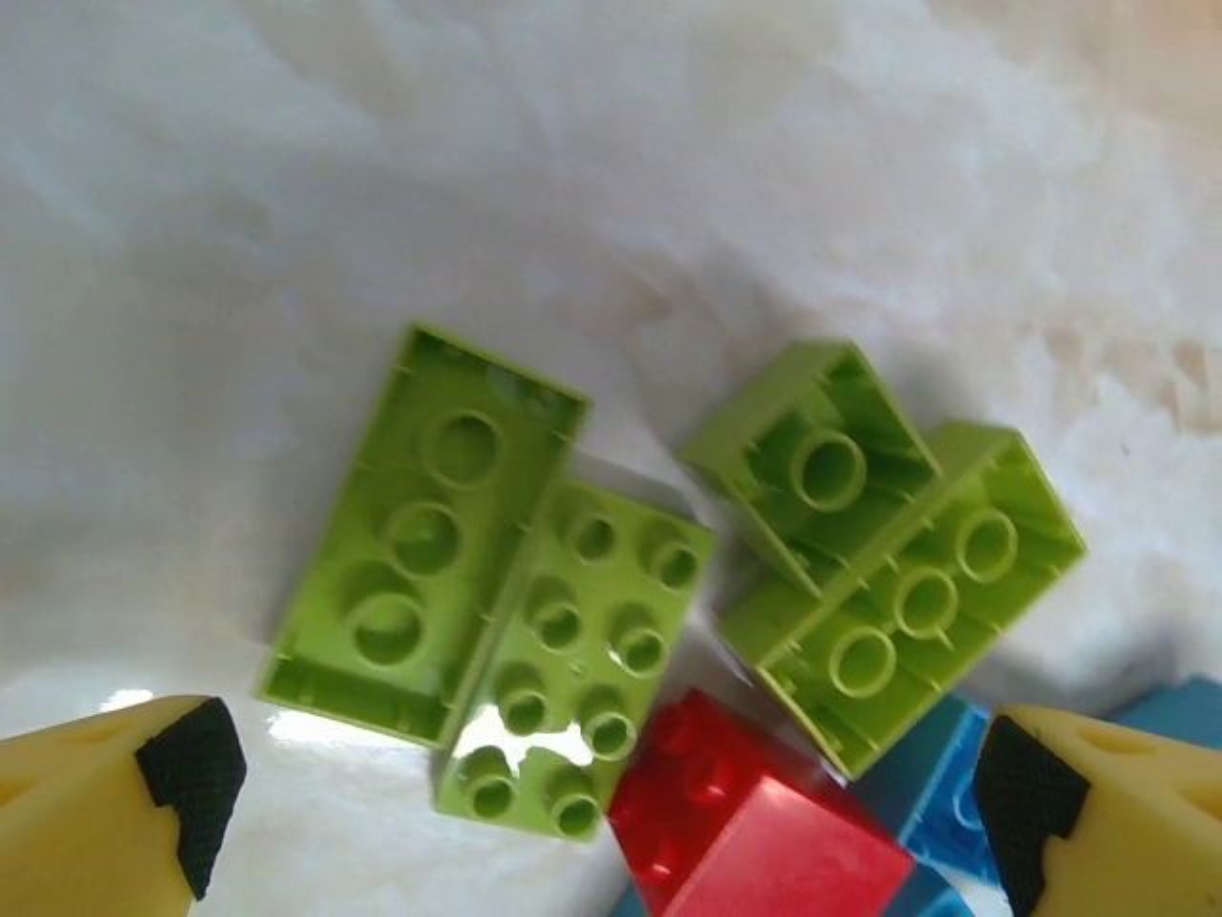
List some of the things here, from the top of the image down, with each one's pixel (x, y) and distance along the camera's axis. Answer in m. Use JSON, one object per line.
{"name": "green toy brick", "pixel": [814, 455], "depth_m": 0.131}
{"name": "green toy brick", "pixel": [392, 625], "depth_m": 0.124}
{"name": "green toy brick", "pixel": [858, 663], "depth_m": 0.139}
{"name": "green toy brick", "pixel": [558, 709], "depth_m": 0.133}
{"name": "blue toy brick", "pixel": [1190, 711], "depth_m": 0.171}
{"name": "blue toy brick", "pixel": [921, 791], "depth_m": 0.143}
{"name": "red toy brick", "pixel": [716, 816], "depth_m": 0.123}

